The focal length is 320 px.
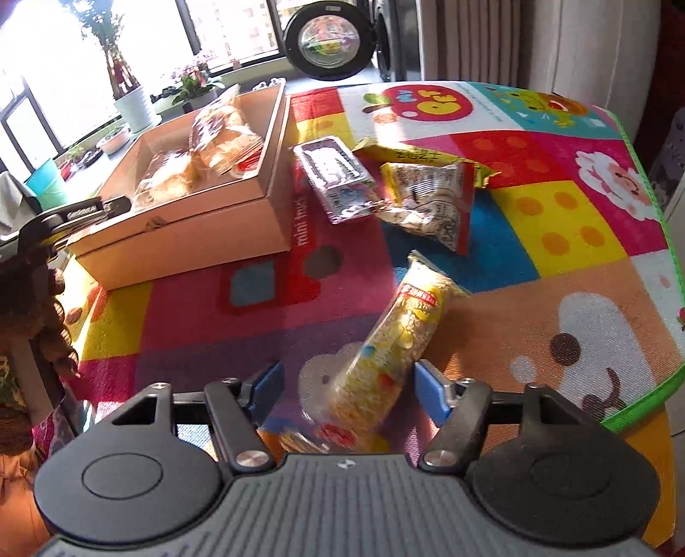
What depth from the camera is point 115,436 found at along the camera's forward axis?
2.09 inches

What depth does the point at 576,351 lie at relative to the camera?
15.7cm

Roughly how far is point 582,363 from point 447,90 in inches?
15.81

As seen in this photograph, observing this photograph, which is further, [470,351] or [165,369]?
[165,369]

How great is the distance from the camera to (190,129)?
32.1 centimetres

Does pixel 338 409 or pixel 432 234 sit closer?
pixel 338 409

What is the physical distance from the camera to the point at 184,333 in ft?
0.681

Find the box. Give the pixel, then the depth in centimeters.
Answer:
(193, 214), 20.0 centimeters

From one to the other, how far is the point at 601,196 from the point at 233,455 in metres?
0.342

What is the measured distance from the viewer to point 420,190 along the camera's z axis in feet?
0.713

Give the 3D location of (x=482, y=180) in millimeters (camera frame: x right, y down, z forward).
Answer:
(110, -90, 234)

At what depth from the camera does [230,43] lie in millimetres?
1911

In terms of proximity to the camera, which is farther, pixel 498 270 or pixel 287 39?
pixel 287 39

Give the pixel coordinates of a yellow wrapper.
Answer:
[428, 159]

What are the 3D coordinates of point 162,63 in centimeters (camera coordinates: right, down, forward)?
(-154.2, -188.8, 182.2)

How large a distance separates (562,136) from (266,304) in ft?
1.265

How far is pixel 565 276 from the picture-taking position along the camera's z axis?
18.7 cm

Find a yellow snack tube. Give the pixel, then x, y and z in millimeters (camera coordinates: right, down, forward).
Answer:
(394, 343), at (21, 23, 137)

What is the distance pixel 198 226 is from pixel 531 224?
25.2cm

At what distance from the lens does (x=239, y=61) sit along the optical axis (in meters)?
2.020
